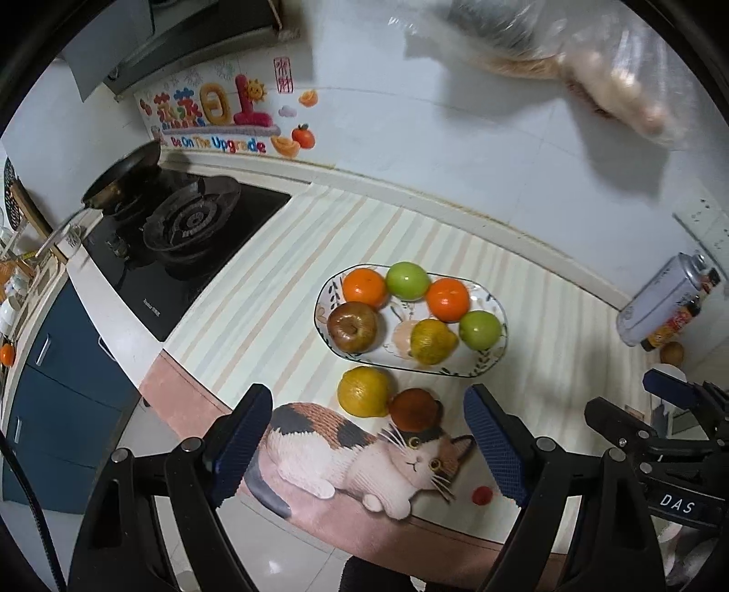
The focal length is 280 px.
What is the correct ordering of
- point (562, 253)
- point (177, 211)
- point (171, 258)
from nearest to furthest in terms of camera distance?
point (562, 253) < point (171, 258) < point (177, 211)

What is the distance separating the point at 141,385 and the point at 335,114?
0.587m

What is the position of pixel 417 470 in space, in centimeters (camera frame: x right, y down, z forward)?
(6.3, 19.9, 30.0)

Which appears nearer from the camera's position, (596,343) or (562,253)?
(596,343)

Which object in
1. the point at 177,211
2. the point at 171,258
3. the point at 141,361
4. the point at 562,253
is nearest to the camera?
the point at 141,361

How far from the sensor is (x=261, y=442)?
316mm

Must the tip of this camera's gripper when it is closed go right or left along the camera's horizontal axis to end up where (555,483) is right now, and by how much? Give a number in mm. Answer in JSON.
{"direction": "right", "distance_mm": 52}

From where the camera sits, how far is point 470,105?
31.1cm

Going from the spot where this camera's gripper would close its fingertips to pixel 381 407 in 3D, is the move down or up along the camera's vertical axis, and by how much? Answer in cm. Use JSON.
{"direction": "down", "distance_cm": 7.5}

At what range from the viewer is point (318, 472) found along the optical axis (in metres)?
0.299

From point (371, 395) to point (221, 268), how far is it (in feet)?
1.175

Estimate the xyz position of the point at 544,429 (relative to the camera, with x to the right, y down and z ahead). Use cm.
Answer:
(25.6, 17.2, 31.5)

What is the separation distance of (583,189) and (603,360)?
29.7 cm

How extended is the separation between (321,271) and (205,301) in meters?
0.212

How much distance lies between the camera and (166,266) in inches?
18.33

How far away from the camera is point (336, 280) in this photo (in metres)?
0.414

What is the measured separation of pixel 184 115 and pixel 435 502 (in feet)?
3.477

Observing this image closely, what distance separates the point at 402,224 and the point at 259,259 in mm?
272

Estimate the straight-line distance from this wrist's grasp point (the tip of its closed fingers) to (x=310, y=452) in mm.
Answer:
243

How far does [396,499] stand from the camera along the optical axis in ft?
0.924

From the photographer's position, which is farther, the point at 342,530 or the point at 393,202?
the point at 393,202

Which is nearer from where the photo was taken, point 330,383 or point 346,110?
point 330,383

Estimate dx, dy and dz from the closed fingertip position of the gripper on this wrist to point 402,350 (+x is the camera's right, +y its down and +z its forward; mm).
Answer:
(49, 21, 245)

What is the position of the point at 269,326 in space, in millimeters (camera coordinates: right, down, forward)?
(-145, 25, 404)

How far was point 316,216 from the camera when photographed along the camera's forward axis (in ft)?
1.716

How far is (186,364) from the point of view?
0.368 m

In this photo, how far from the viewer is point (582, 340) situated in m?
0.383
